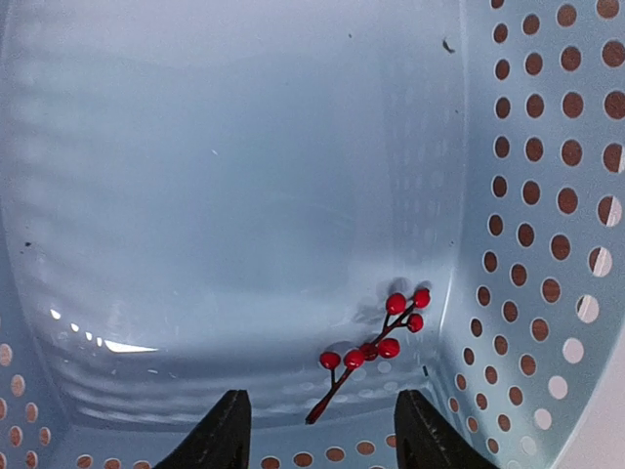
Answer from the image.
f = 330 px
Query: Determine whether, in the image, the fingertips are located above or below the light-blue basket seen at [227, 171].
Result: below
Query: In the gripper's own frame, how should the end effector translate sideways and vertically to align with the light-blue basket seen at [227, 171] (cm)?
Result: left: 3.2 cm; up: 6.2 cm
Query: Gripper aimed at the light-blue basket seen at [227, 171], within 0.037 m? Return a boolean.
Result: false
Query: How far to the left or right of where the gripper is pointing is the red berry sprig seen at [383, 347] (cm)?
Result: right: 2.7 cm
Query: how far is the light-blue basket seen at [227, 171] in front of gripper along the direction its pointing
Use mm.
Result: 45 mm
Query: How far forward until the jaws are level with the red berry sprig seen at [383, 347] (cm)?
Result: 4.3 cm
